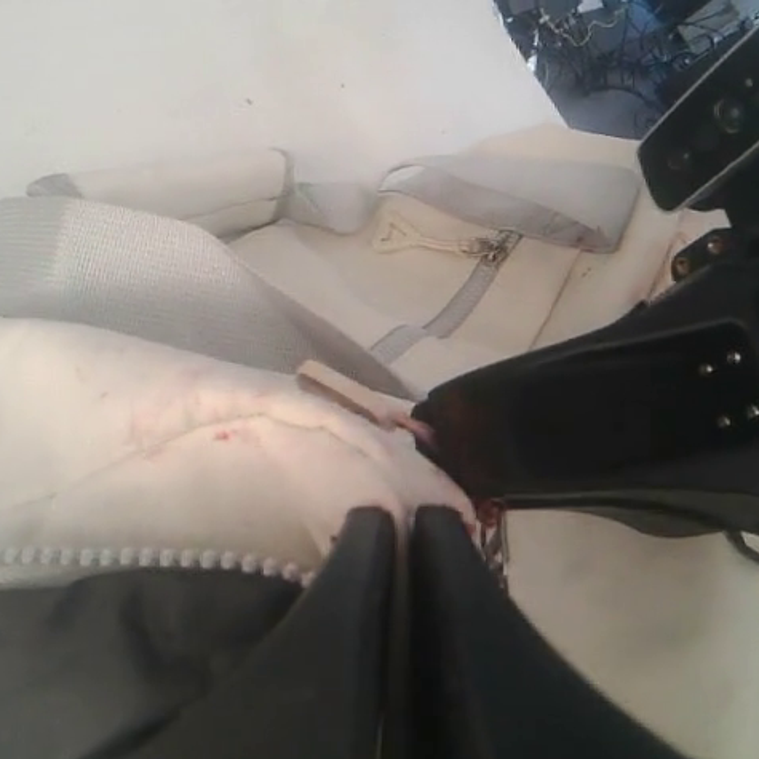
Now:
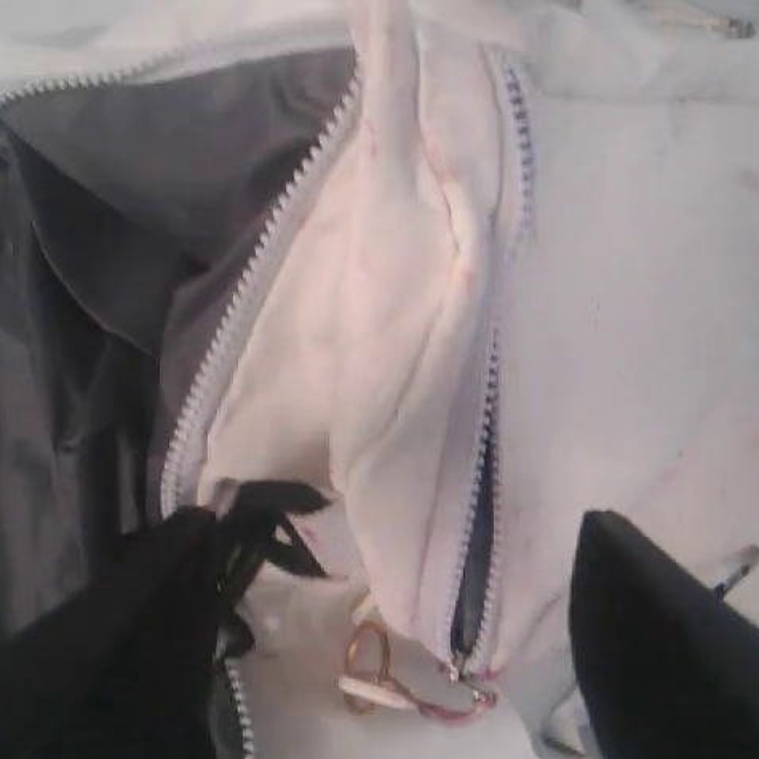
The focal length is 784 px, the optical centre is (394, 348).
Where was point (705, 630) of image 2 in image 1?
on the gripper
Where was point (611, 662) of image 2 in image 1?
on the gripper
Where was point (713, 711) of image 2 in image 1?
on the gripper
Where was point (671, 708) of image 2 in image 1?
on the gripper
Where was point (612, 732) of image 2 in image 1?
on the gripper
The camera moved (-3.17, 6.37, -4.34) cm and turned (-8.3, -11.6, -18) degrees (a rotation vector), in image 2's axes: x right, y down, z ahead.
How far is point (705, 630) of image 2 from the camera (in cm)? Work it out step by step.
Same point in image 1: it moves with the camera, so can't triangulate
Estimated depth ≈ 8.4 cm
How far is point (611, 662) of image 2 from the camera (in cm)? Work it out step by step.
Same point in image 1: it moves with the camera, so can't triangulate
Estimated depth ≈ 10.2 cm
